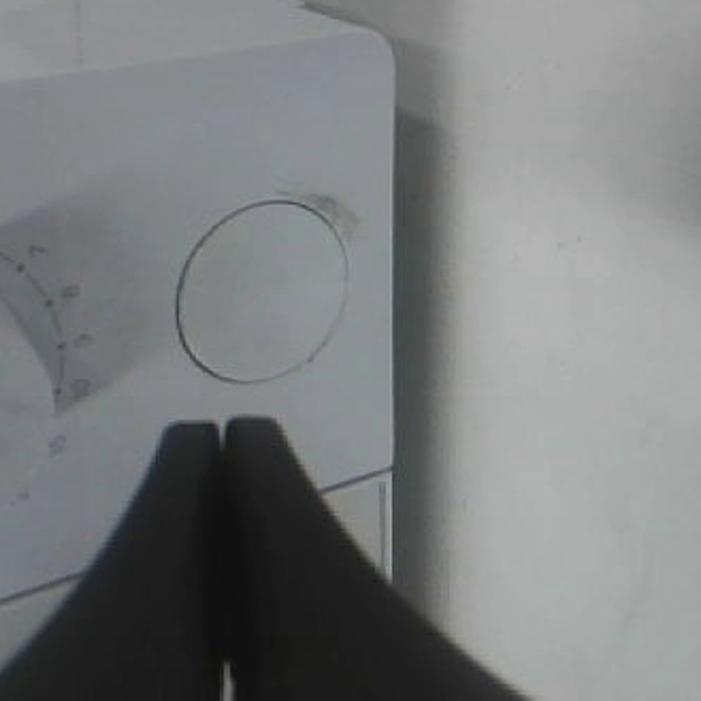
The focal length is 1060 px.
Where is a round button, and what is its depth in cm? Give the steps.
Pixel: (261, 292)
Edges: (262, 201), (262, 380)
Apparent size = 380 - 201 = 179 px
Real size ≈ 3.5 cm
Depth = focal length * real size / apparent size = 1060 * 3.5 / 179 = 20.7 cm
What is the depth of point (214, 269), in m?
0.188
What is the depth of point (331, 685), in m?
0.070
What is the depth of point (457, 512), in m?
0.219
